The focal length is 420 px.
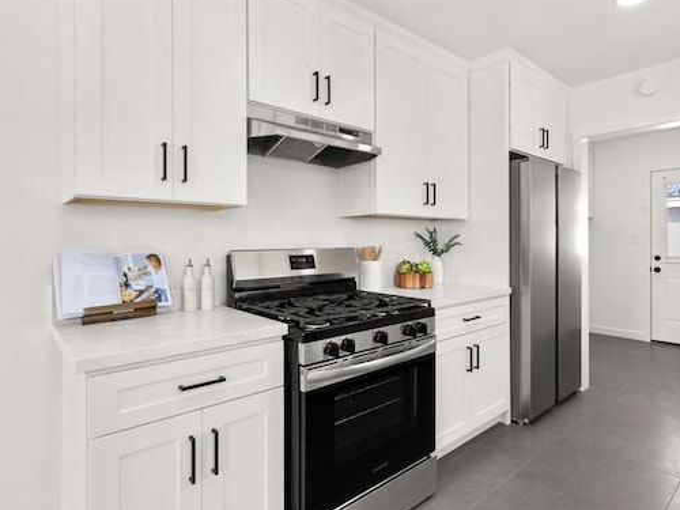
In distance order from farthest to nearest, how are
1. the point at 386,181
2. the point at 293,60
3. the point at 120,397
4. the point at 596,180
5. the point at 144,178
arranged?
the point at 596,180 > the point at 386,181 > the point at 293,60 > the point at 144,178 > the point at 120,397

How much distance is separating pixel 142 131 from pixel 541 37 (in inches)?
99.0

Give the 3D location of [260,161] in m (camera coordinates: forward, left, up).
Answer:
(2.33, 0.43, 0.51)

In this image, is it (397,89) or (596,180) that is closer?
(397,89)

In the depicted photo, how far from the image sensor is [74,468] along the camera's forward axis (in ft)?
5.19

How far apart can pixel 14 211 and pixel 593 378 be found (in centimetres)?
435

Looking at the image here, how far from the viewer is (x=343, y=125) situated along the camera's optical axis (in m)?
2.30

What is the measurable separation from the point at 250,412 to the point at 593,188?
18.4 feet

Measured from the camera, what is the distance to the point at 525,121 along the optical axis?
2.98m

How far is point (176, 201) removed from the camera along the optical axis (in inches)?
68.8

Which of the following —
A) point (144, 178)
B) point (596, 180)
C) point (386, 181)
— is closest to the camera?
point (144, 178)

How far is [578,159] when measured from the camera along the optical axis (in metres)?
3.43

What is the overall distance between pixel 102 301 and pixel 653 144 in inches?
232

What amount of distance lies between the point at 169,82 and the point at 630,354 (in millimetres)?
5114

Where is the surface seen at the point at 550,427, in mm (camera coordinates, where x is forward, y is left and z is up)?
(2797, -1462, -1199)

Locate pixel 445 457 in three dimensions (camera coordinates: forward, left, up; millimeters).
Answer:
(2459, -637, -1217)

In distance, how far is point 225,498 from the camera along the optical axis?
151 centimetres

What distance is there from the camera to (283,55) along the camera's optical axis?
2.05 m

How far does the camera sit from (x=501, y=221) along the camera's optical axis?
2918 millimetres

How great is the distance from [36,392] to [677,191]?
6.18m

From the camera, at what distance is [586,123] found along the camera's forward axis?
3388 millimetres

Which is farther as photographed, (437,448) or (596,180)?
(596,180)

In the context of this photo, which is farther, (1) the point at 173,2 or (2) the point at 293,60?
(2) the point at 293,60
